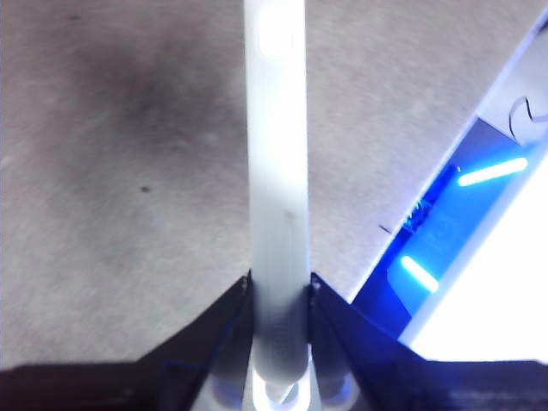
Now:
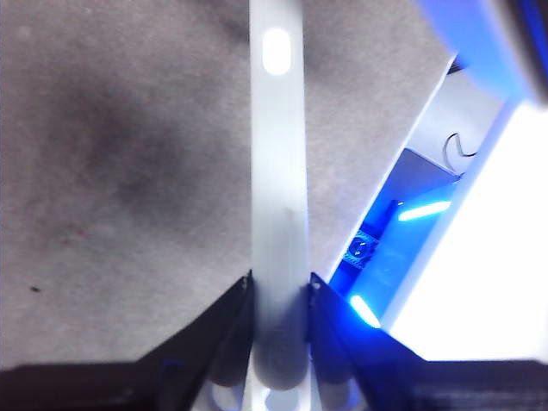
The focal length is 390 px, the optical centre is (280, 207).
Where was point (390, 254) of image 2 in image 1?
[446, 220]
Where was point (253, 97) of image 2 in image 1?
moved
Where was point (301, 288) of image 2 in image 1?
moved
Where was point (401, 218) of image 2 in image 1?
[459, 183]
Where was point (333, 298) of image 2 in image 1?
on the gripper
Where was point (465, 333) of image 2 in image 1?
out of view
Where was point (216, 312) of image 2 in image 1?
on the gripper
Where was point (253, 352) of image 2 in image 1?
moved
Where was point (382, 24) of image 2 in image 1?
out of view
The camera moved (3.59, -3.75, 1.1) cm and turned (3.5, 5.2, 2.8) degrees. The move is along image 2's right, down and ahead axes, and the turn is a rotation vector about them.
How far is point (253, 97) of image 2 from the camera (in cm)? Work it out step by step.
In image 1: it moved, so can't triangulate
Estimated depth ~ 12.4 cm
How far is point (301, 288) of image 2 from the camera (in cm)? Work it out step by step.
In image 1: it moved, so can't triangulate
Estimated depth ~ 11.6 cm
